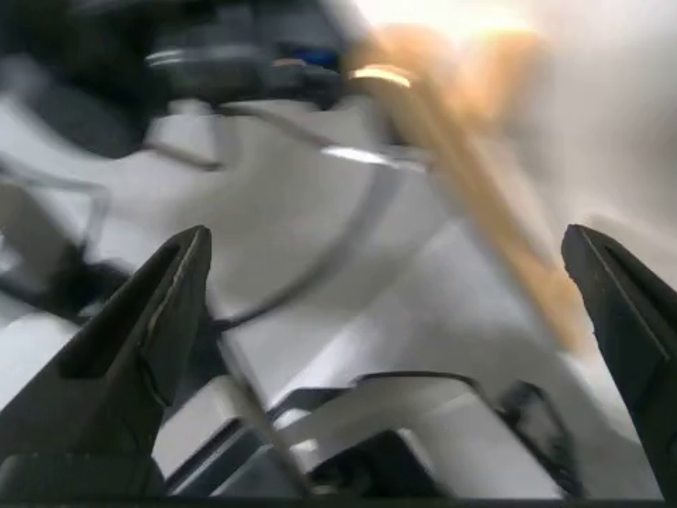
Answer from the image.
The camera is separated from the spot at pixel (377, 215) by eight hundred thirty-one millimetres.
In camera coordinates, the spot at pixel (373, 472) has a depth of five hundred fifty-two millimetres.
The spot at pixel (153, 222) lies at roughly six hundred sixty-three millimetres from the camera.
